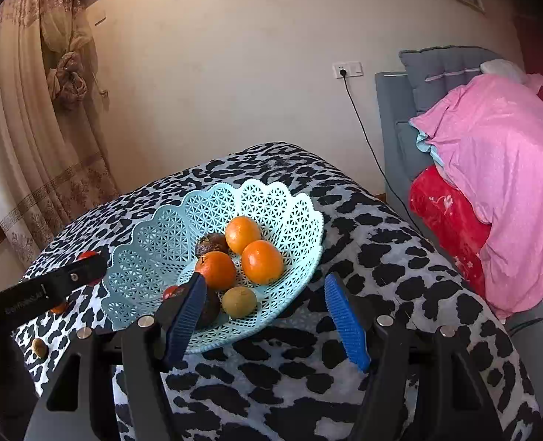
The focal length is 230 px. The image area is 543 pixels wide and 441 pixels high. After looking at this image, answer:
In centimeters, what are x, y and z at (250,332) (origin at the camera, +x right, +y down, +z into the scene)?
(-1.1, 6.4, 11.8)

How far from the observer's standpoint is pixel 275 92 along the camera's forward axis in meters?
1.07

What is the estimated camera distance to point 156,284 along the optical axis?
0.710ft

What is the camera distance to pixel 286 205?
0.793 ft

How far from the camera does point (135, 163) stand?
1.18m

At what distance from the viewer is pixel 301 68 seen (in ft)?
3.32

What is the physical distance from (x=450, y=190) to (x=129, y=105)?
5.663 ft

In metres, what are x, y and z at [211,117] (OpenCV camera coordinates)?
(-0.322, -0.555, 1.106)

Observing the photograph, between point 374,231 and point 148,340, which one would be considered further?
point 374,231

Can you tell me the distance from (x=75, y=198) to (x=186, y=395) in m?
1.21

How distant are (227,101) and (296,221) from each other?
3.571ft

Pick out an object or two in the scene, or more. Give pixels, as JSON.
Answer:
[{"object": "curtain", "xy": [44, 125]}]

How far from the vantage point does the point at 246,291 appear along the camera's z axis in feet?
0.58

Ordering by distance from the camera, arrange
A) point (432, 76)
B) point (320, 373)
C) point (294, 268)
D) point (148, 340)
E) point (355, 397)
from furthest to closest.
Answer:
point (432, 76) → point (294, 268) → point (320, 373) → point (355, 397) → point (148, 340)

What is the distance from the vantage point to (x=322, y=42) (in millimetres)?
934

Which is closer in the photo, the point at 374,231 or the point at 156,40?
the point at 374,231

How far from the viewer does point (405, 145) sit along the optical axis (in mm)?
1025

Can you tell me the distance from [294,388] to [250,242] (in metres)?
0.14
